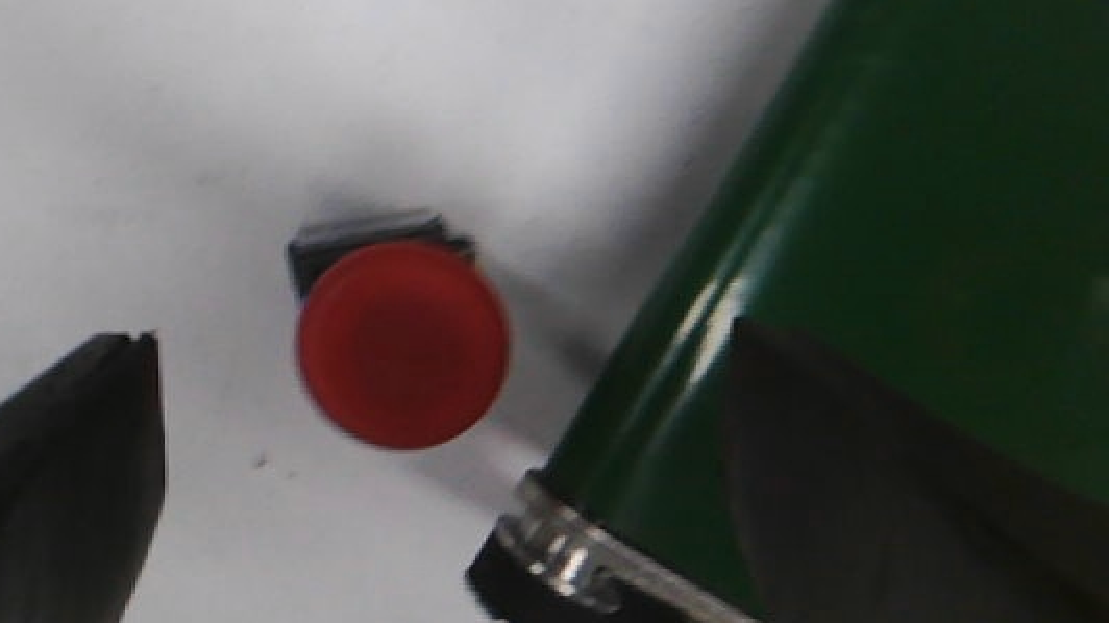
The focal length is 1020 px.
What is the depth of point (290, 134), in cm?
25.3
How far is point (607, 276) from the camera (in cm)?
26.6
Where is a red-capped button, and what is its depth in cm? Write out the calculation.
Location: (403, 326)
Endpoints: (299, 344), (507, 344)
Size in the image = 507 - 299 = 208 px
Actual size ≈ 3.8 cm
Depth = focal length * actual size / size in the image = 1020 * 3.8 / 208 = 18.6 cm
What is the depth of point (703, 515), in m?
0.195
